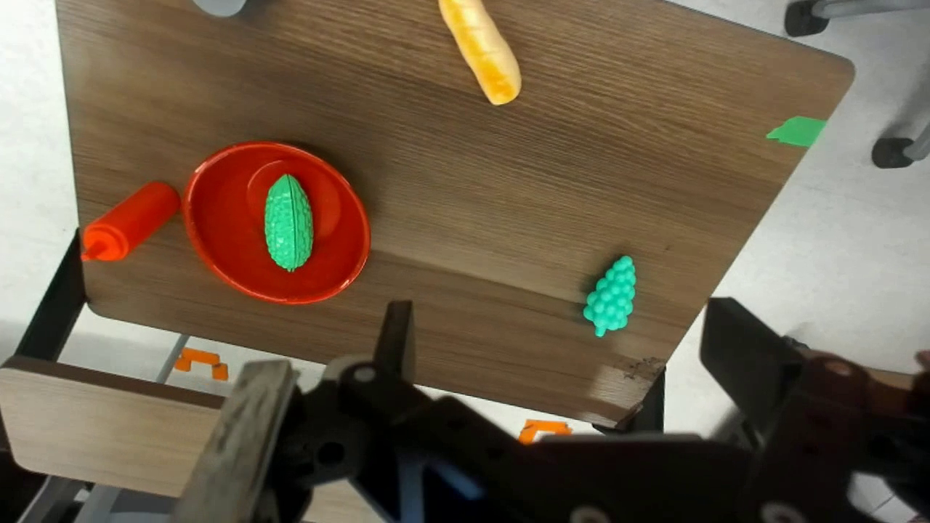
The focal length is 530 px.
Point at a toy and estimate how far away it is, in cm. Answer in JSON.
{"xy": [608, 309], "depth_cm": 51.5}
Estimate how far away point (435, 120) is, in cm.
45.7
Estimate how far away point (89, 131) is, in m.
0.470
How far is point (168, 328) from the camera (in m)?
0.586
